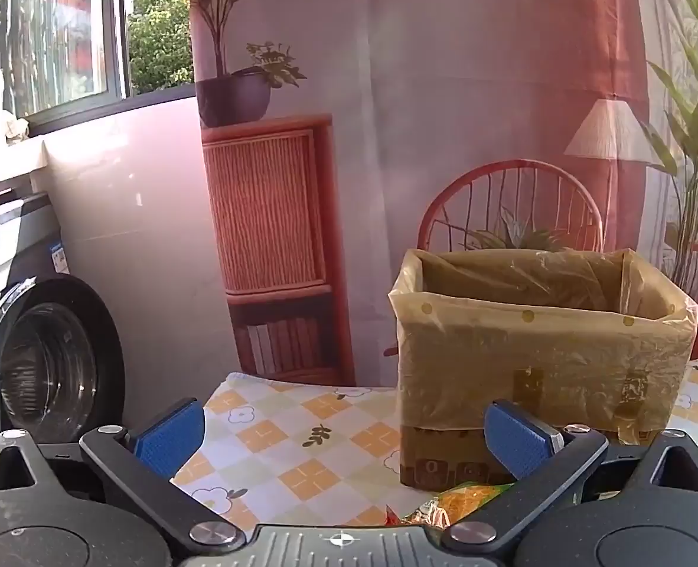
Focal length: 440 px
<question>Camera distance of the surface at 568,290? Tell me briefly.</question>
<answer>In this image, the depth of the surface at 568,290 is roughly 51.5 centimeters.</answer>
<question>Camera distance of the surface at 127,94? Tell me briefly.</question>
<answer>In this image, the depth of the surface at 127,94 is roughly 101.0 centimeters.</answer>
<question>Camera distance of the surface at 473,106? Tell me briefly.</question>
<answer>In this image, the depth of the surface at 473,106 is roughly 67.3 centimeters.</answer>
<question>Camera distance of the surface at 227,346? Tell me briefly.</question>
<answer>In this image, the depth of the surface at 227,346 is roughly 113.8 centimeters.</answer>
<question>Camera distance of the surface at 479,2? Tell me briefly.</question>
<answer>In this image, the depth of the surface at 479,2 is roughly 60.8 centimeters.</answer>
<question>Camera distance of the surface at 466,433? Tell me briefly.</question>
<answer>In this image, the depth of the surface at 466,433 is roughly 40.6 centimeters.</answer>
